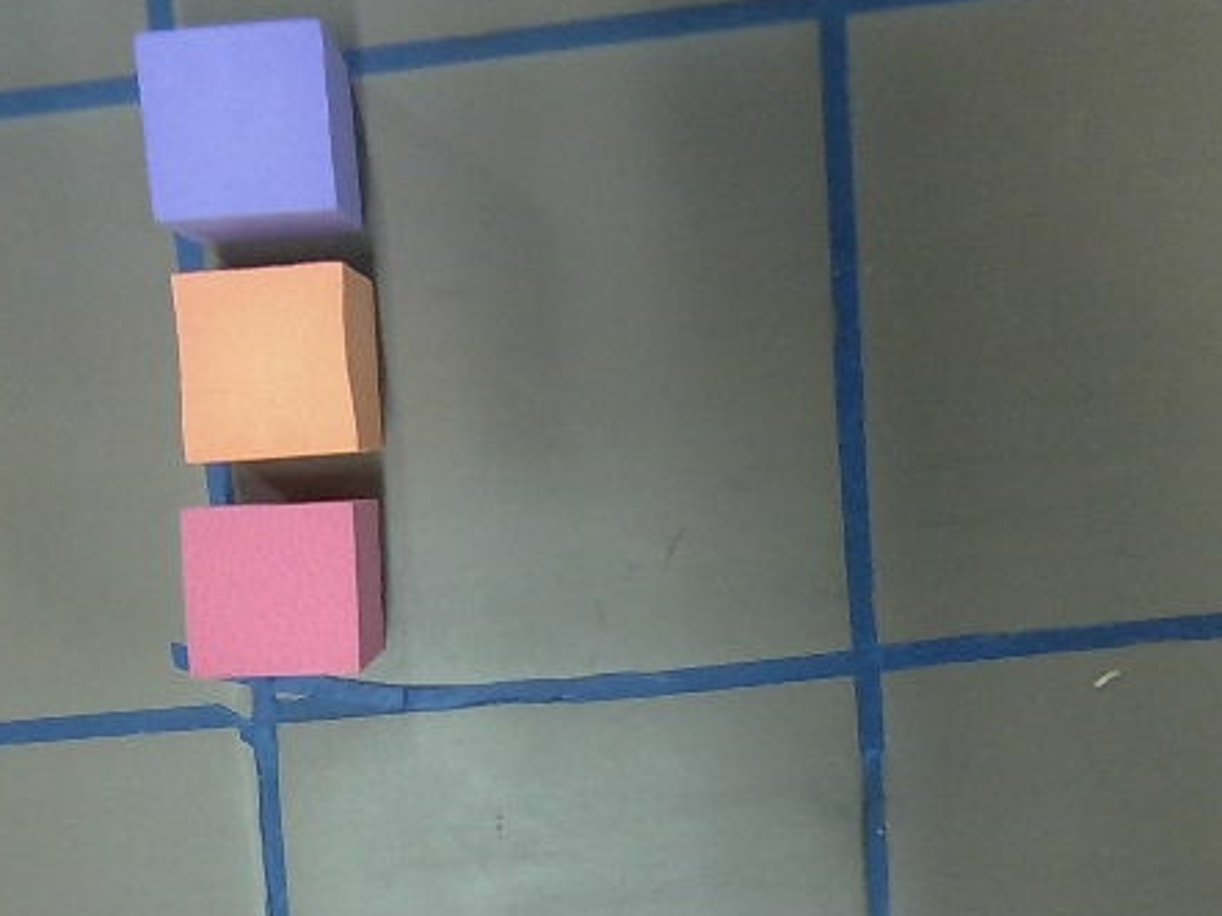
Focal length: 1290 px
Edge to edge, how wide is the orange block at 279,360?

2.7 inches

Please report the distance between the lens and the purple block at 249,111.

16.5 inches

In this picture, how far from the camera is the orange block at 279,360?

17.1 inches

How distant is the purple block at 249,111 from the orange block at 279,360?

3.1 inches

